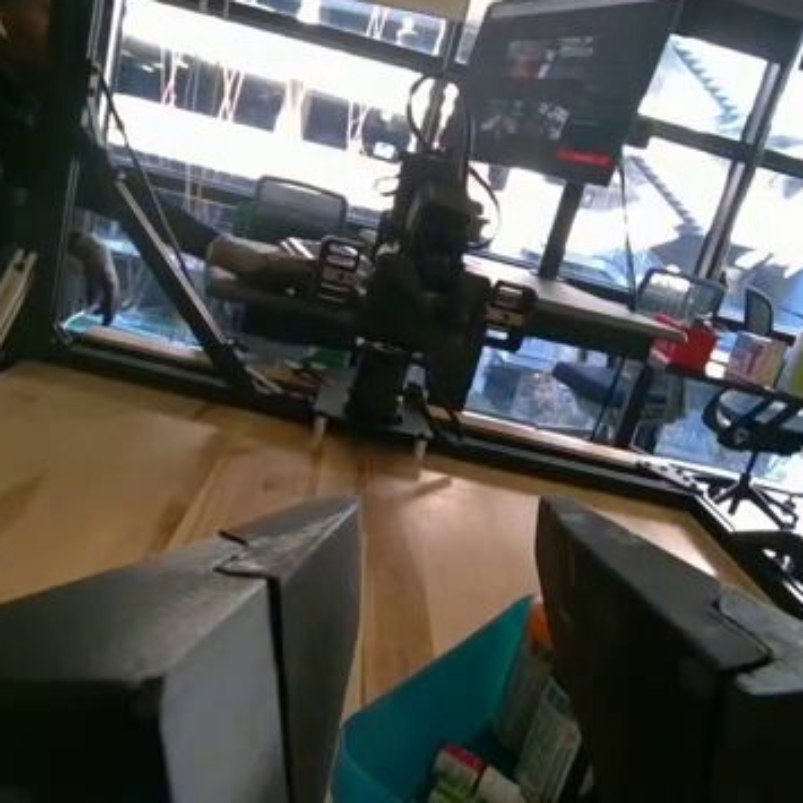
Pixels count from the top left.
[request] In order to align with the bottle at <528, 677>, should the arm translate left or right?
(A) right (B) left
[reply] (A) right
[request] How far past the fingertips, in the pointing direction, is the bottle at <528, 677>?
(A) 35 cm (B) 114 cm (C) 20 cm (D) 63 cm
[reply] (C) 20 cm
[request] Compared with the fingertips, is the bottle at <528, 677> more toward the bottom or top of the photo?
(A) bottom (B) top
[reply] (A) bottom
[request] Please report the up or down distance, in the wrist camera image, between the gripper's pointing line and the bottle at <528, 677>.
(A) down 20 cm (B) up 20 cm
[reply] (A) down 20 cm
